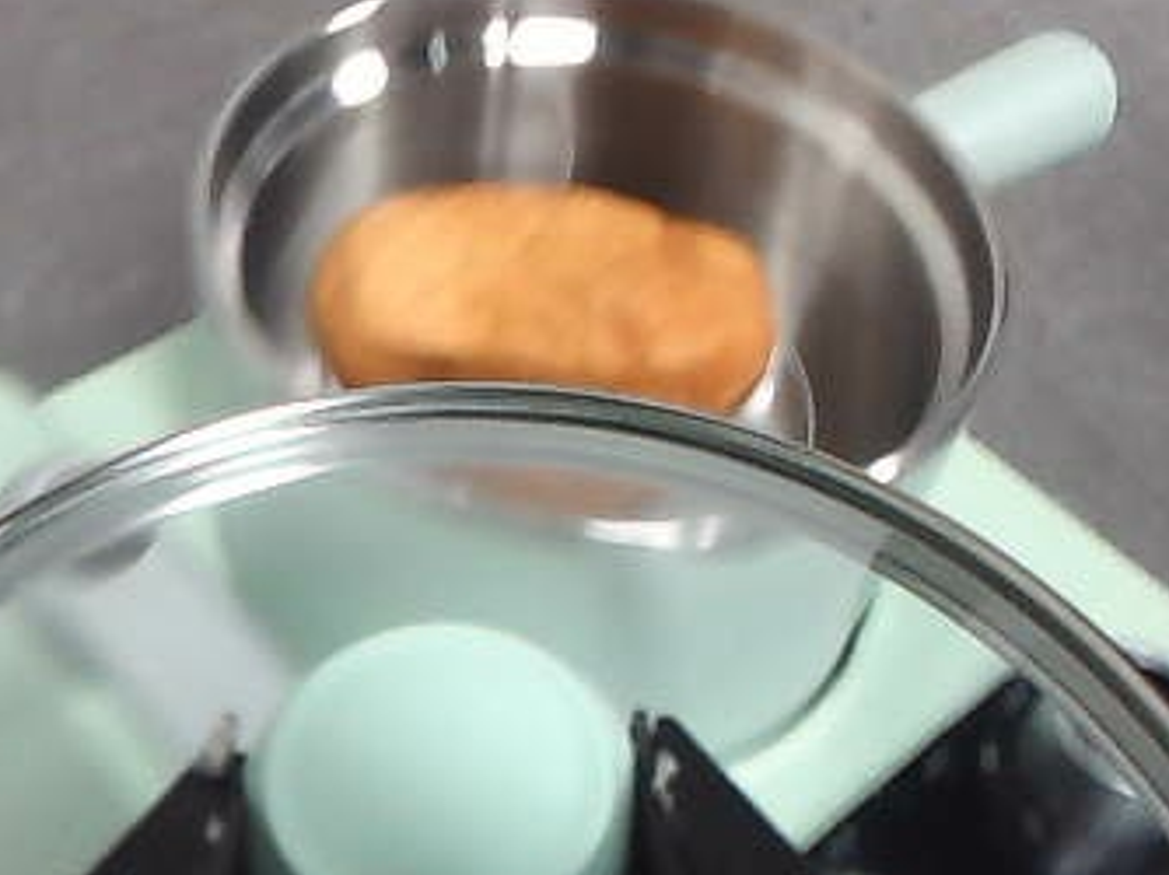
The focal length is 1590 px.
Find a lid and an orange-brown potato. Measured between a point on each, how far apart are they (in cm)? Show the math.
Lid: pixel (988, 778), depth: about 32.6 cm
Orange-brown potato: pixel (593, 288), depth: about 30.5 cm
Gap across the image: about 12.9 cm
Depth gap = 32.6 - 30.5 = 2.1 cm
Total distance = sqrt(gap across the image^2 + depth gap^2) = sqrt(12.9^2 + 2.1^2) = 13.1 cm
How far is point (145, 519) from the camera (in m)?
0.188
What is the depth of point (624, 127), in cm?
36.8
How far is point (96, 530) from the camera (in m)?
0.184
